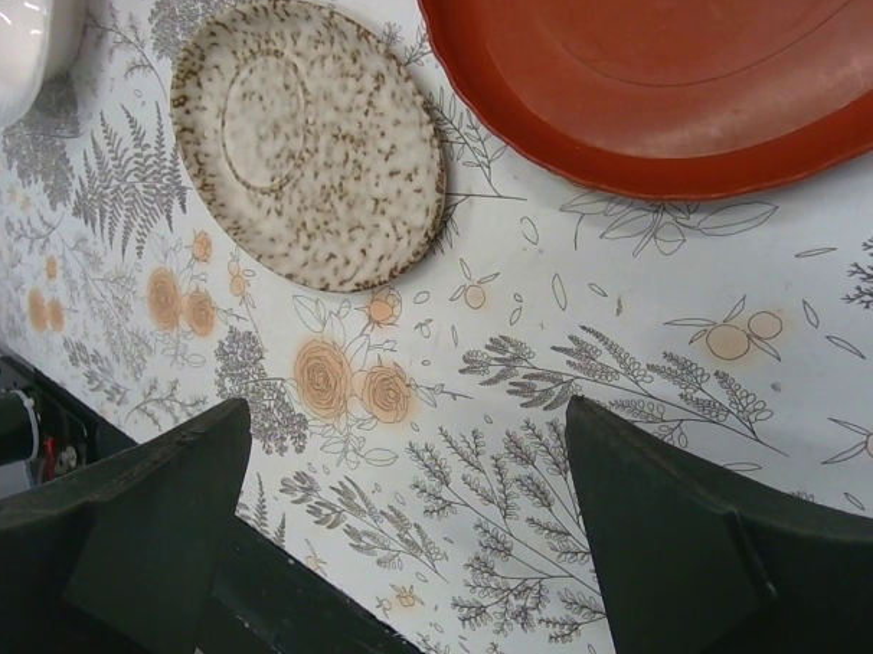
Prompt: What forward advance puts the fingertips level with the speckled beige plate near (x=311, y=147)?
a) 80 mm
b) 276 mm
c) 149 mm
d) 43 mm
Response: c

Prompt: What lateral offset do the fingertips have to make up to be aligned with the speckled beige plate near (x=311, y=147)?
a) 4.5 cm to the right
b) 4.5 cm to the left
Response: b

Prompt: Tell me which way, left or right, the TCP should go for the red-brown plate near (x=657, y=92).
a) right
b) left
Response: a

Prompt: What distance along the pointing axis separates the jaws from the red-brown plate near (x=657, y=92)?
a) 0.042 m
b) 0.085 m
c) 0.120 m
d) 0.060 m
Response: b

